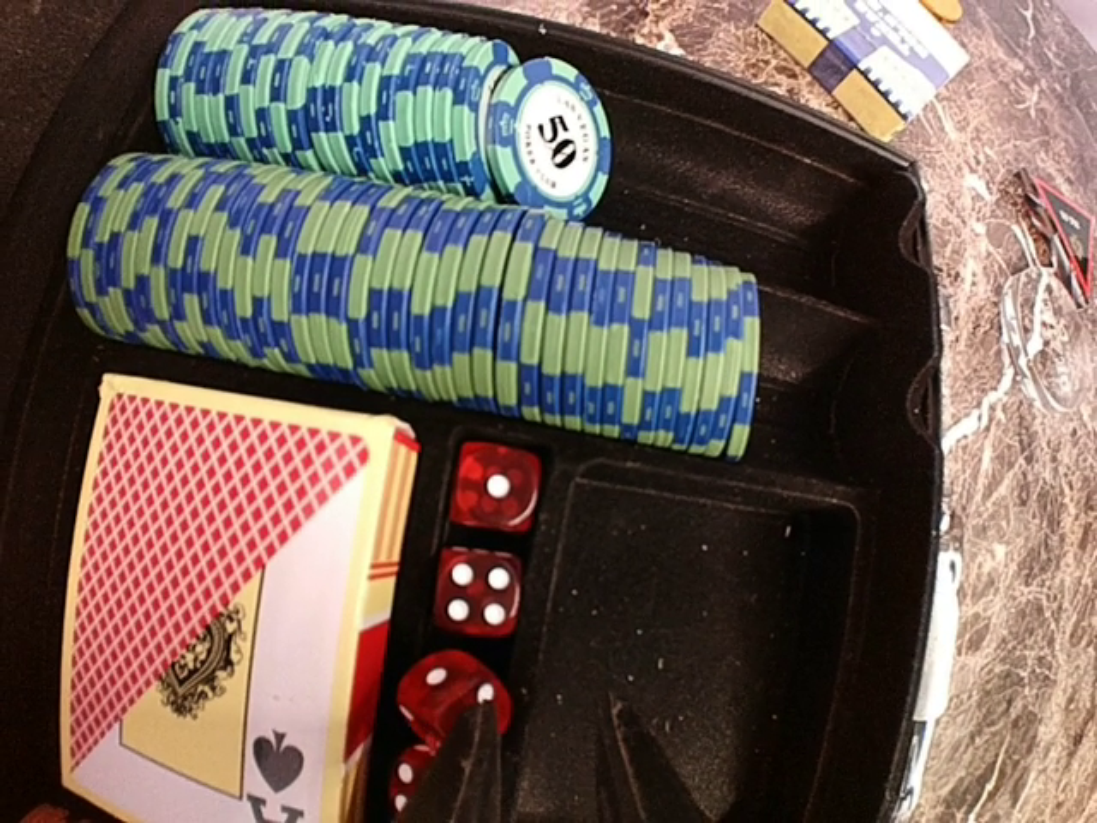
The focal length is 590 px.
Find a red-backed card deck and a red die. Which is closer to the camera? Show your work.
Red-backed card deck: pixel (237, 539), depth: about 8.9 cm
Red die: pixel (497, 489), depth: about 11.1 cm
Depths: 8.9 < 11.1
Answer: red-backed card deck
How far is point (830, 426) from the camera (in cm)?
14.2
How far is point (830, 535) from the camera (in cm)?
12.8
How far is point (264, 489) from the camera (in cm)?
9.1
